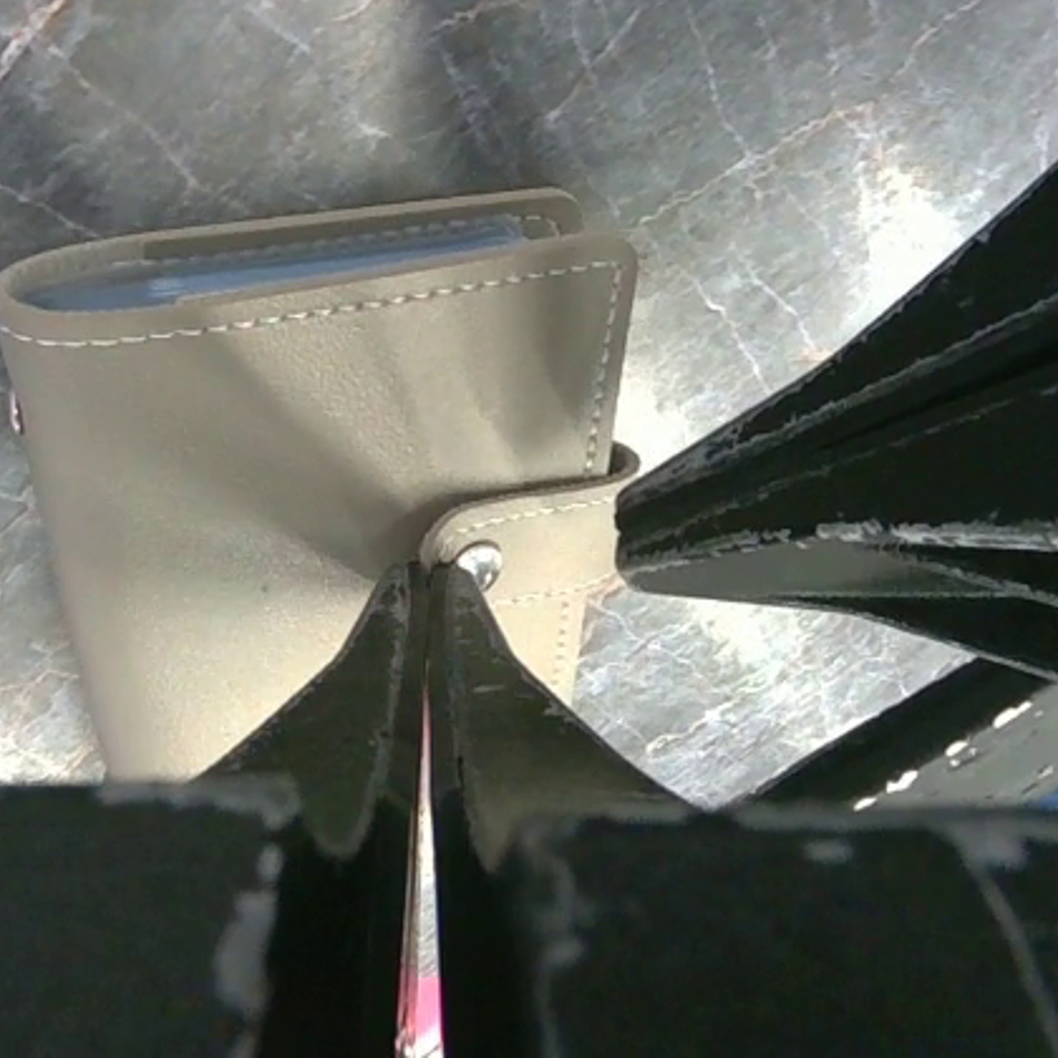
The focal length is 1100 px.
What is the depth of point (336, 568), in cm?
14.8
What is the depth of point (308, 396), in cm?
13.2
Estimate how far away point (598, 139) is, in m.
0.14
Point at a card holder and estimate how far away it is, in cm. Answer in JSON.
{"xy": [311, 426], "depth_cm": 13.4}
